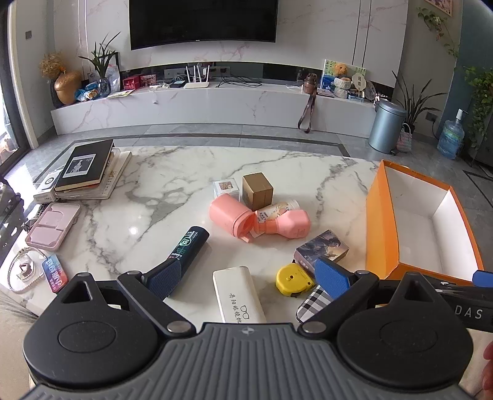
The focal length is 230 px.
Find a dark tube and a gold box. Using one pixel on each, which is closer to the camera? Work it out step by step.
Dark tube: pixel (188, 246), depth ≈ 36.2 cm
Gold box: pixel (257, 190), depth ≈ 43.5 cm
Compare the depths: 36.2 < 43.5
Closer to the camera: dark tube
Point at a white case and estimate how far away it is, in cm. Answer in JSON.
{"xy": [238, 295], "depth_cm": 30.5}
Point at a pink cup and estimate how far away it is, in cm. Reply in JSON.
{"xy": [229, 217], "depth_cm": 39.6}
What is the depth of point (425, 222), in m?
0.458
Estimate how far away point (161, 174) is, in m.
0.563
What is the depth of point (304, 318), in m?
0.289
